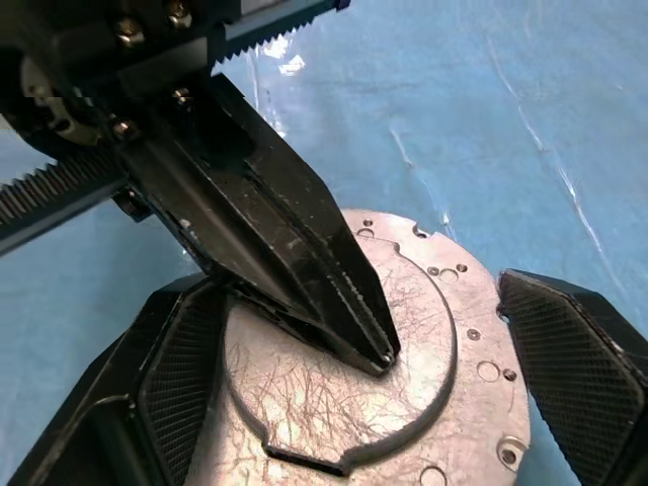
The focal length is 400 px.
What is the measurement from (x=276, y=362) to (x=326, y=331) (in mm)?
13

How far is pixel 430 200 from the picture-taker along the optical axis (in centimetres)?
18.0

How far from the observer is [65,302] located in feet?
0.500

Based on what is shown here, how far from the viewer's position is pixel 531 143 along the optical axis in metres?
0.202

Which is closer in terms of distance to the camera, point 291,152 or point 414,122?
point 291,152

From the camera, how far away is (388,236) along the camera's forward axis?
11.1cm

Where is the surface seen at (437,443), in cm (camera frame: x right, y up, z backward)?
(2.3, -3.8, -7.7)

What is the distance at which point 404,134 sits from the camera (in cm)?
20.9

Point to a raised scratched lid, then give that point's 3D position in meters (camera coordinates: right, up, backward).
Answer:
(305,406), at (-0.003, -0.031, -0.077)

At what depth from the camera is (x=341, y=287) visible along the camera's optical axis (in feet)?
0.263

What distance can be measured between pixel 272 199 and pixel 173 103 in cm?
2.9

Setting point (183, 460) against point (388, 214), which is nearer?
point (183, 460)

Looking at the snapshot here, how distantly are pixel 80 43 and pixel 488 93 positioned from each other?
224mm

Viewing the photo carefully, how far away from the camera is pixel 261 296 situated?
0.082m

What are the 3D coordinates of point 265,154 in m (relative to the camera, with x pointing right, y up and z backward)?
(-0.011, 0.019, -0.086)

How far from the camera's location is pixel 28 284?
0.516 ft

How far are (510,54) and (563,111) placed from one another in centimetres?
6.5

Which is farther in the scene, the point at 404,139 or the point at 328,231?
the point at 404,139
